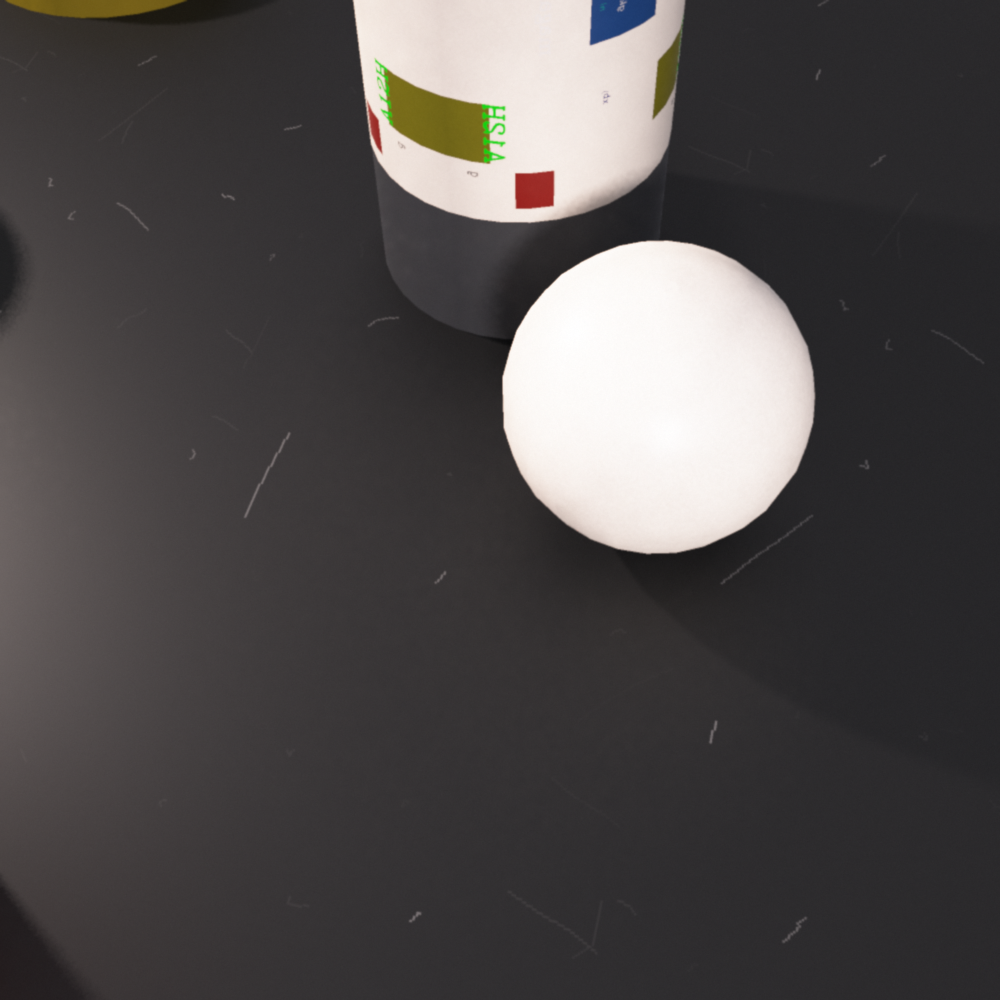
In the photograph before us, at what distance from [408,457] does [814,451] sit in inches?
3.88

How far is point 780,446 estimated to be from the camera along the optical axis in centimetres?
25.6

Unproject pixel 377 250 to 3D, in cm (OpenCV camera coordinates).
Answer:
(-3.4, -6.9, 35.6)

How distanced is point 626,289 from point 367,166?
15.0 centimetres

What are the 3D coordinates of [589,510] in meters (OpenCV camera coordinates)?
(0.018, 0.002, 0.262)

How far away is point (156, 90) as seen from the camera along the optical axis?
400mm

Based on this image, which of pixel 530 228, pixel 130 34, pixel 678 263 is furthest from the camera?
pixel 130 34

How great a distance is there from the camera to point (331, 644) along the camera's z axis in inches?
11.12

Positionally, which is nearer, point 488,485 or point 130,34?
point 488,485

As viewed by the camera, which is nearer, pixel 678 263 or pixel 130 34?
pixel 678 263

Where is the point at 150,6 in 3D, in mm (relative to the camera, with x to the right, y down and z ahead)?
(-115, -163, 424)

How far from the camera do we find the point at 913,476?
1.005 feet

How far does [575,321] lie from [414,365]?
0.277 feet

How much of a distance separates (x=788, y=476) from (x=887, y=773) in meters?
0.064

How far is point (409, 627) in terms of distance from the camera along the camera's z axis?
0.934ft

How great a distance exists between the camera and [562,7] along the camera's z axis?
0.258 meters

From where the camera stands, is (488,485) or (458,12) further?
(488,485)

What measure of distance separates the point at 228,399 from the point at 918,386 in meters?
0.174

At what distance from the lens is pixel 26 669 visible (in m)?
0.280

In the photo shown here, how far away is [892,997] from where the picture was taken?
236 millimetres

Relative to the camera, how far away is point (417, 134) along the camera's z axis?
0.292m

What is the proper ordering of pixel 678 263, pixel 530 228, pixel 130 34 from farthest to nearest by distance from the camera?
pixel 130 34, pixel 530 228, pixel 678 263
